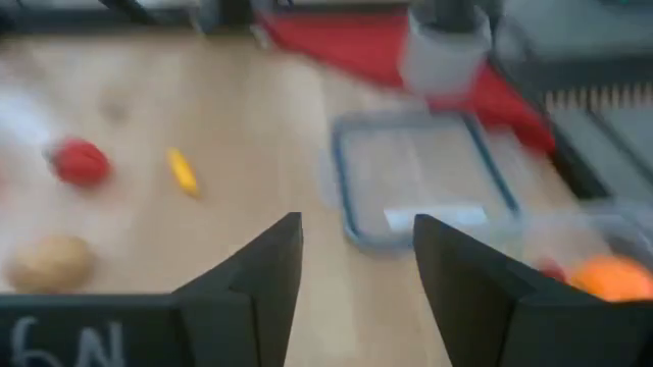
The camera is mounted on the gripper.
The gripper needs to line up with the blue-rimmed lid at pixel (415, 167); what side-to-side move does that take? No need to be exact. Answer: 9 cm right
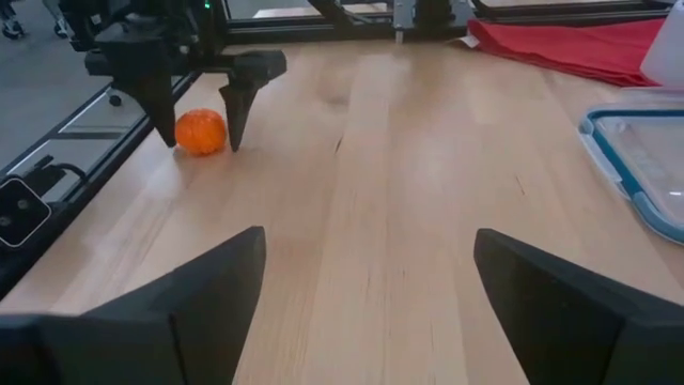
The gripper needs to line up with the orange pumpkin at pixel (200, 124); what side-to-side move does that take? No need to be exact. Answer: 15 cm left
